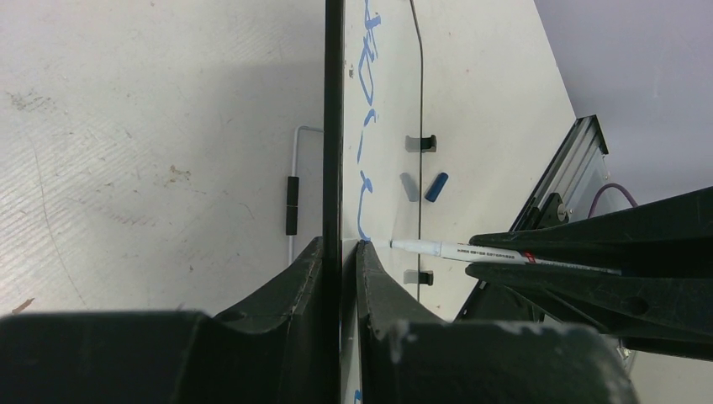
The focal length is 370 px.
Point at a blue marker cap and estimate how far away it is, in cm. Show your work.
Location: (435, 186)
Endpoints: (428, 200), (444, 172)
Size in pixels = √((444 − 428)² + (200 − 172)²) = 32 px
Real size ≈ 4.1 cm
Depth = focal length × real size / size in pixels = 370 × 4.1 / 32 = 47.4 cm
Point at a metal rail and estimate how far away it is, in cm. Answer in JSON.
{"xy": [581, 143], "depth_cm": 66.3}
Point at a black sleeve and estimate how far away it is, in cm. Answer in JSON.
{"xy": [291, 204], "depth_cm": 33.1}
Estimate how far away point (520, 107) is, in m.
0.548
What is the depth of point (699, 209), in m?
0.152
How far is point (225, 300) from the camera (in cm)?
30.1
